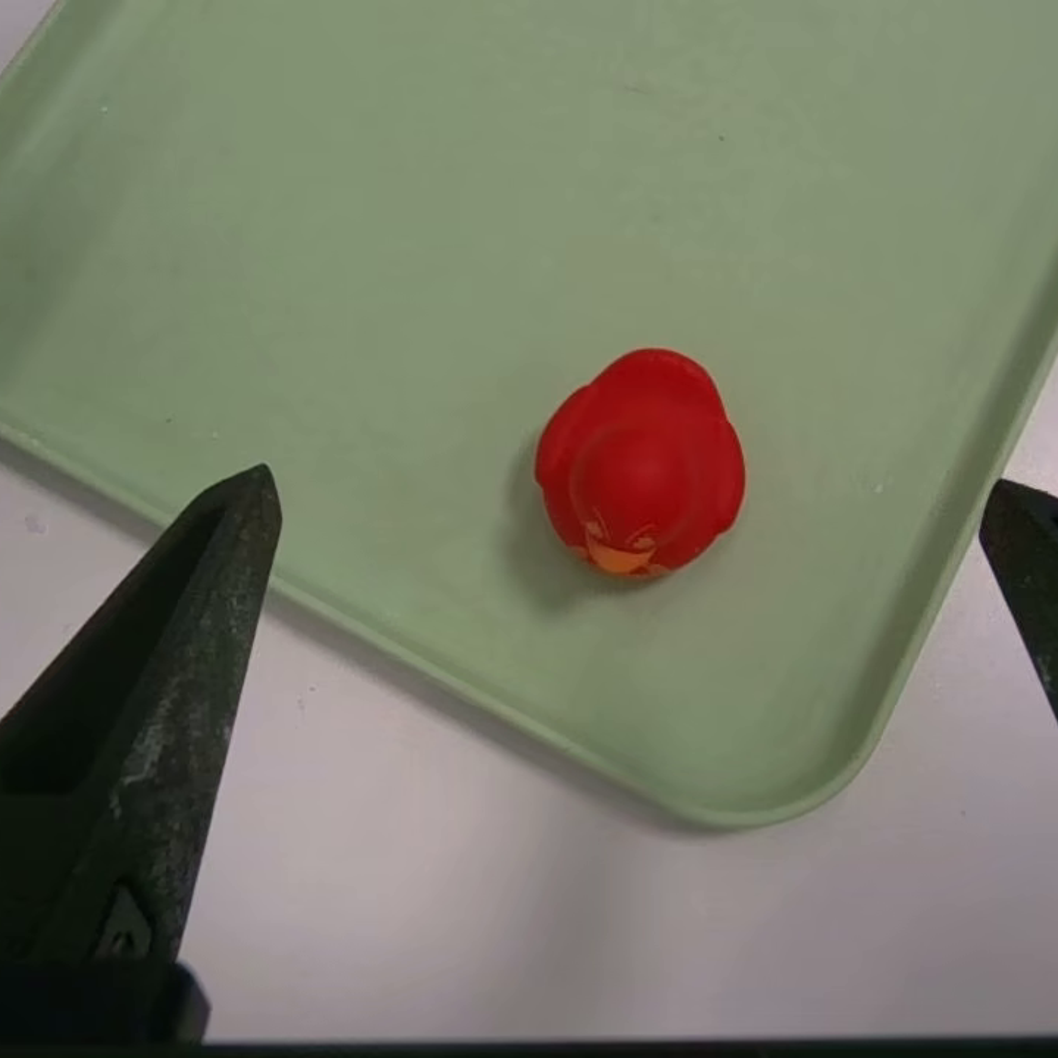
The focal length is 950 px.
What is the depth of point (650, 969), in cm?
20.8
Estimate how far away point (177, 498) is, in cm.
23.2
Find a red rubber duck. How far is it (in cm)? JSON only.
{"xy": [641, 450], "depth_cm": 18.8}
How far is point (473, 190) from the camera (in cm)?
24.7
